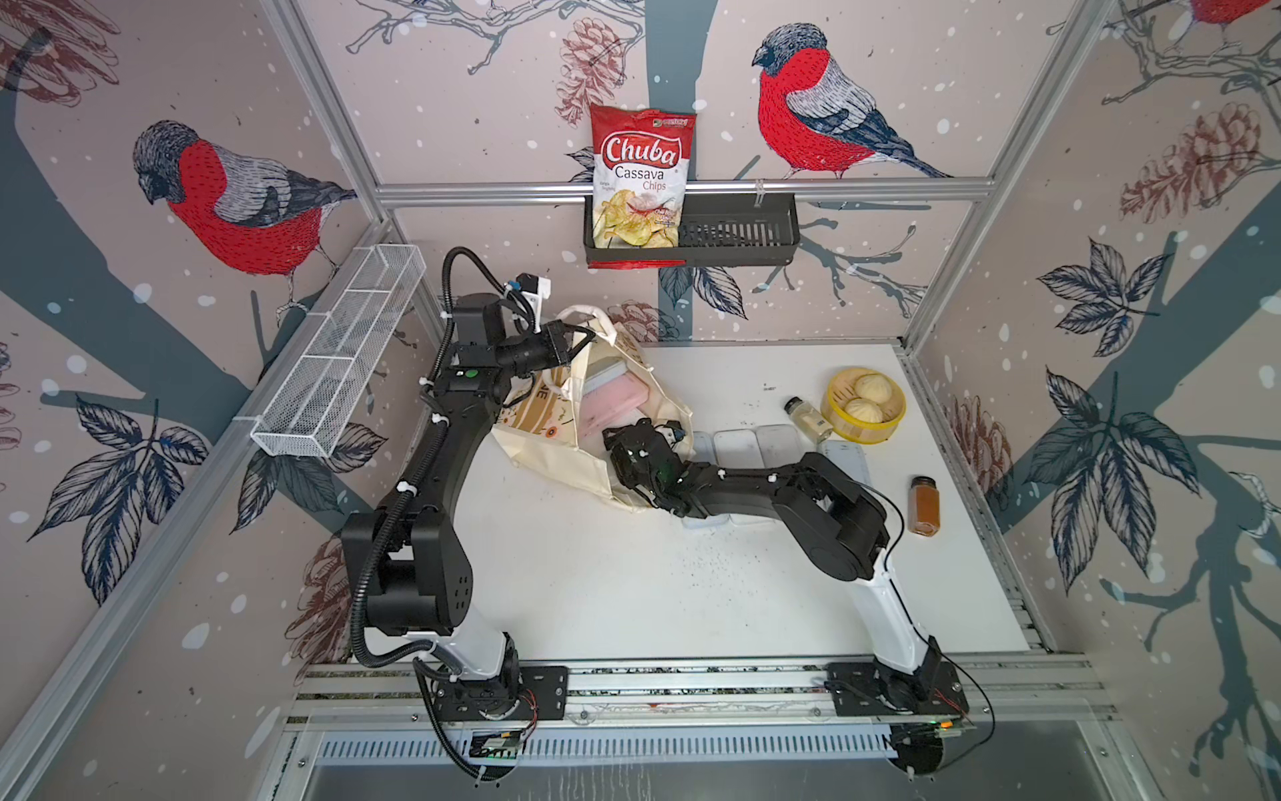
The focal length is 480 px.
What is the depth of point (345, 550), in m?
0.44
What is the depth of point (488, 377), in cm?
61.5
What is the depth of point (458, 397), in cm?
58.8
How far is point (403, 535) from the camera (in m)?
0.47
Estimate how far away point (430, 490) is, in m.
0.48
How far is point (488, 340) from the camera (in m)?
0.65
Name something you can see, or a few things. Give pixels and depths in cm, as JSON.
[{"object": "white pencil case in bag", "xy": [624, 601], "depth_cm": 81.2}, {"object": "white wire mesh shelf", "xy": [372, 307], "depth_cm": 87.4}, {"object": "glass spice jar black lid", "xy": [806, 418], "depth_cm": 104.1}]
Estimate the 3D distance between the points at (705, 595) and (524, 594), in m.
0.32
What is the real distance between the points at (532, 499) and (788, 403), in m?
0.58
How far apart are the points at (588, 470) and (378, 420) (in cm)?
48.2
